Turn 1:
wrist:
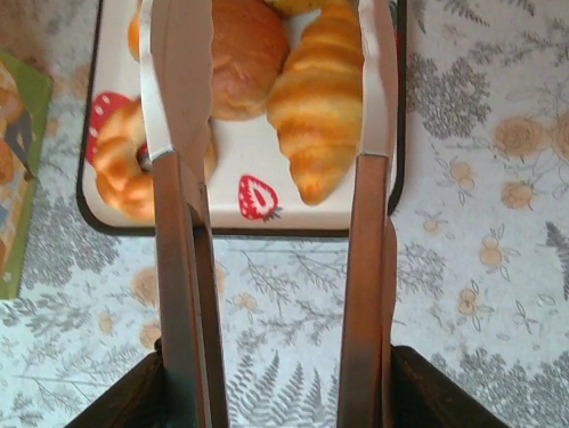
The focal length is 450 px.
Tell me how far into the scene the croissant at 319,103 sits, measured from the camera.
28.9 cm
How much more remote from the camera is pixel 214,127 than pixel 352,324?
27.5 cm
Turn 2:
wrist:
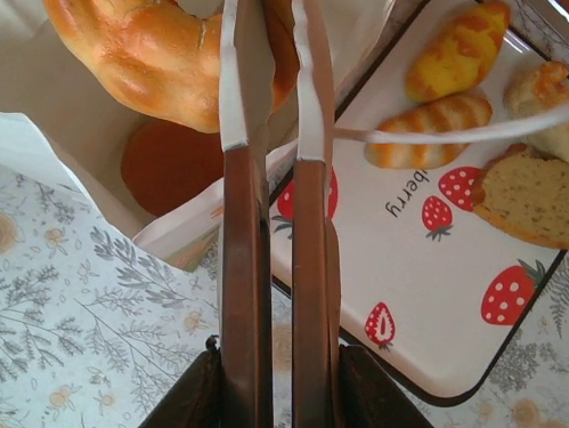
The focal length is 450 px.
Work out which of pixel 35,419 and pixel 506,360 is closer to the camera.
pixel 35,419
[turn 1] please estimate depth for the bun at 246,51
31.2 cm
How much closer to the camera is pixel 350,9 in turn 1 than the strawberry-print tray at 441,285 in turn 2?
11.3 cm
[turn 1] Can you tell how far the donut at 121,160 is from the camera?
35.1 cm
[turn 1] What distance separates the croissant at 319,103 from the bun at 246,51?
6.9 cm
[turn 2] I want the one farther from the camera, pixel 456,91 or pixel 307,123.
pixel 456,91
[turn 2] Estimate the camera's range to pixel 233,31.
11.2 cm
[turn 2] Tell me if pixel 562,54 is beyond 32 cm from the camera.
yep
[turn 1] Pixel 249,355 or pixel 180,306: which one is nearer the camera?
pixel 180,306
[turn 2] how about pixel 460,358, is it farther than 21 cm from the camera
yep
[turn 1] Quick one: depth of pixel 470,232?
29.9 cm
